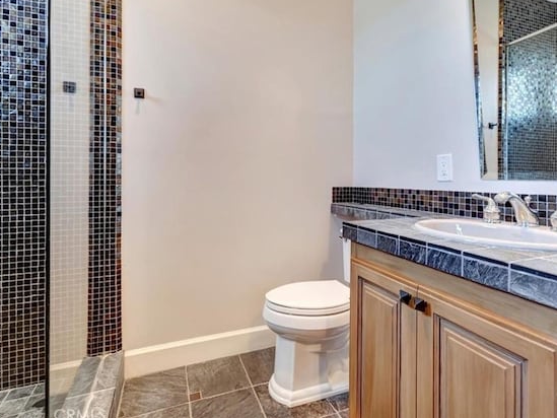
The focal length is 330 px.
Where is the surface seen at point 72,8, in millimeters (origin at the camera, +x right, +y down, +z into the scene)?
(-954, -928, 1517)

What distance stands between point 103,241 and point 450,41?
1.90 m

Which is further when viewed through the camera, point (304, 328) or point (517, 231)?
point (304, 328)

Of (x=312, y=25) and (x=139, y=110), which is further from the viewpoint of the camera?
(x=312, y=25)

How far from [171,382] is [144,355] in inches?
8.1

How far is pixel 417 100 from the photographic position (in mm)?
1714

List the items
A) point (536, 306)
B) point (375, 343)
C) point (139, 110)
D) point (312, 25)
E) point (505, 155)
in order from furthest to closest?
point (312, 25), point (139, 110), point (505, 155), point (375, 343), point (536, 306)

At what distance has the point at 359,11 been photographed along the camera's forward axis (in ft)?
6.94

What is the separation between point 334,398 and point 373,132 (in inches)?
58.0

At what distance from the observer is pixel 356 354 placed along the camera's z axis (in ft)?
3.61

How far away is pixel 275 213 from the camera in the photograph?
1973 millimetres

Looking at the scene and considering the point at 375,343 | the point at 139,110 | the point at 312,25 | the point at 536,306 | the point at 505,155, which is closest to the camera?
the point at 536,306

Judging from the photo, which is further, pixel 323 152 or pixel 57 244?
pixel 323 152

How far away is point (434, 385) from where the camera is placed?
2.62 feet

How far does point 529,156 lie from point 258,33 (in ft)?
4.86

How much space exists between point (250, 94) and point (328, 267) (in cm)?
117

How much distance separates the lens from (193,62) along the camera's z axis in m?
1.74

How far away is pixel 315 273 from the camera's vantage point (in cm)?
211

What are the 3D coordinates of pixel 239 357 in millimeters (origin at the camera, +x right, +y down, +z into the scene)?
(-219, 844, 1867)

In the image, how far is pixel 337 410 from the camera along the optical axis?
145 centimetres

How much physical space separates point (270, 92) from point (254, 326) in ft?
4.53

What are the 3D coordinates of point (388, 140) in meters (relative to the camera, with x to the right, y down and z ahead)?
(0.64, -0.40, 1.91)

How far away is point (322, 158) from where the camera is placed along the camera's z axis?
6.86ft
